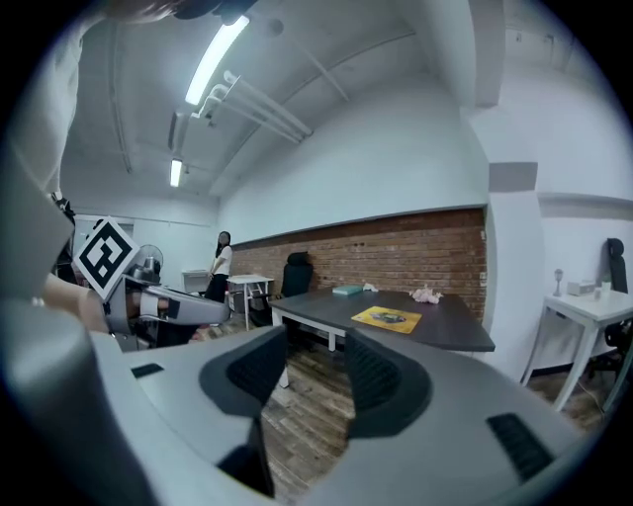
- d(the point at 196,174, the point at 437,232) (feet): 16.0
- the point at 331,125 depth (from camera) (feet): 5.1
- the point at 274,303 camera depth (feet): 3.2
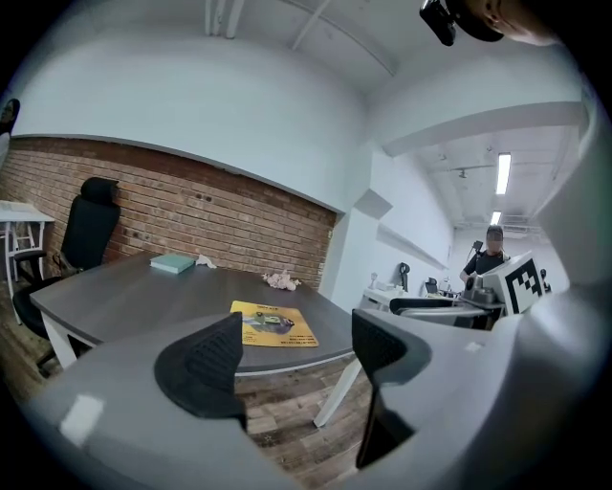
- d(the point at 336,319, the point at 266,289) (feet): 1.3
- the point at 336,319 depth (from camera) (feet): 2.0
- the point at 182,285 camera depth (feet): 1.6
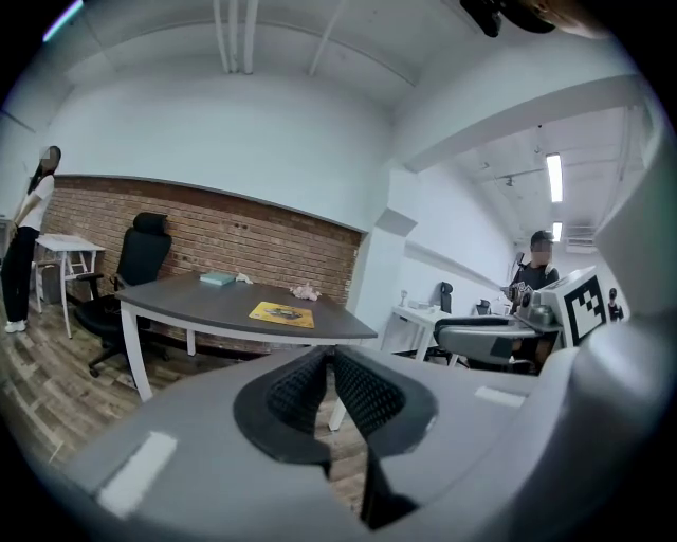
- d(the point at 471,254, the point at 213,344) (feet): 12.6
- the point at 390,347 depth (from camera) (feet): 6.1
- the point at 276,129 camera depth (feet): 3.5
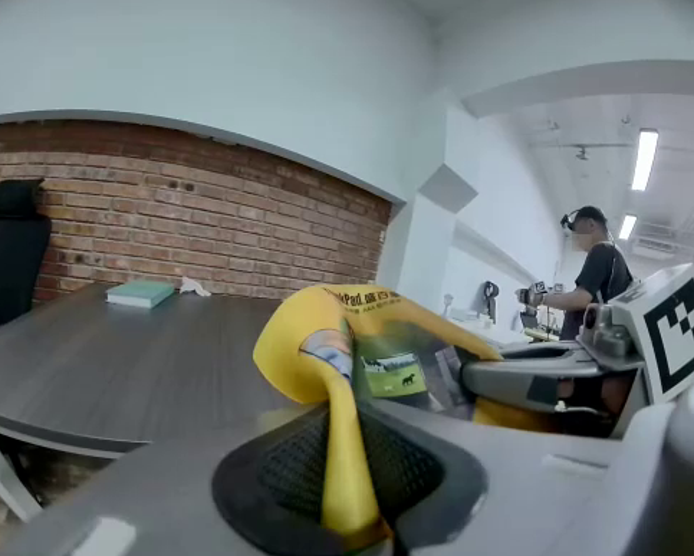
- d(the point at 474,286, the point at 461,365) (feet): 7.6
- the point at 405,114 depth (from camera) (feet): 3.7
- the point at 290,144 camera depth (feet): 2.7
